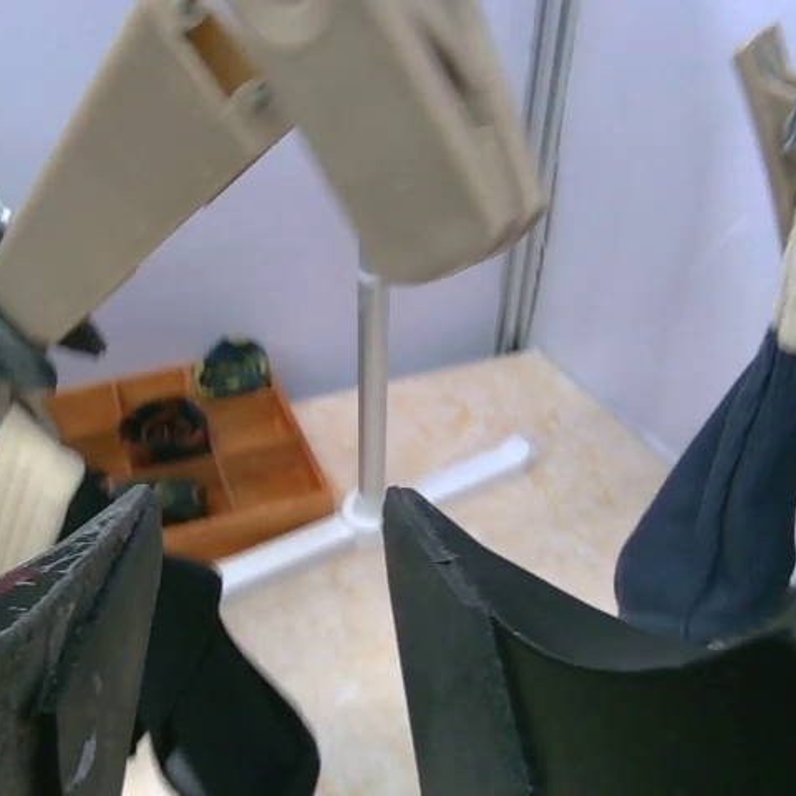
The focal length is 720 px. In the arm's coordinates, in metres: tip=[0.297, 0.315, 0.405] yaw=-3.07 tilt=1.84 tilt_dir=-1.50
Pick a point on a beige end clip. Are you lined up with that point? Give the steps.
Beige end clip: pixel (380, 67)
Where the gripper would land, going straight down: (276, 501)
Error right in the picture ≈ 0.014 m
Error up in the picture ≈ -0.023 m (measured parallel to the ground, though from here the point appears above the landing spot)
Picture right, in the arm's axes = (cos(yaw), sin(yaw)) = (cos(-3.07), sin(-3.07)) = (-0.997, -0.072)
Picture up, in the arm's axes = (-sin(yaw), cos(yaw)) = (0.072, -0.997)
Move = error right · picture right + error up · picture up = 0.014 · (-0.997, -0.072) + (-0.023) · (0.072, -0.997) = (-0.016, 0.022) m
Goal = tip + move = (0.297, 0.315) + (-0.016, 0.022) = (0.281, 0.337) m
Length of the move = √((-0.016)² + 0.022²) = 0.027 m
Lined up (within 0.02 m)? 0.027 ≥ 0.02, so no
